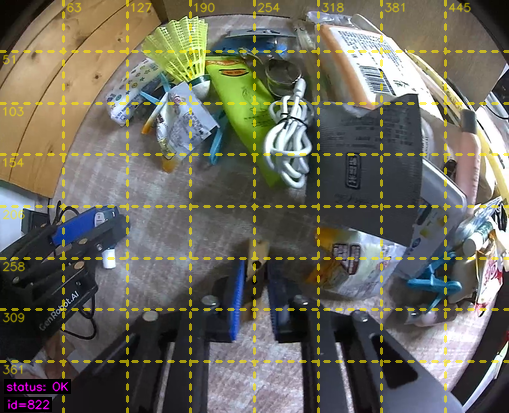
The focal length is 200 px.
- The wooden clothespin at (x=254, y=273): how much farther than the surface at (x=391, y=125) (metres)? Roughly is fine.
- 0.05m.
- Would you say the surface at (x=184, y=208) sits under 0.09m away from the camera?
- No
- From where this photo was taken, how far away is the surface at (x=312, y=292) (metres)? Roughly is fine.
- Maybe 0.12m.
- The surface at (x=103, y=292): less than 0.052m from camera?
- No
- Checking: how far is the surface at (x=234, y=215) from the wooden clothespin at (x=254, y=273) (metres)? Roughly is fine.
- My estimate is 0.04m.
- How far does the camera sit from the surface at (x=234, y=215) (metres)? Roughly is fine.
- Estimated at 0.12m.
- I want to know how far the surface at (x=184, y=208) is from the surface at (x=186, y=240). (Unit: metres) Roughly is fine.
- It's about 0.02m.
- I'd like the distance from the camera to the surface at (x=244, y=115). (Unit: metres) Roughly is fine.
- 0.12m from the camera.
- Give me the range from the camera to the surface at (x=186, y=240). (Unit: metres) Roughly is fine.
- Approximately 0.12m.
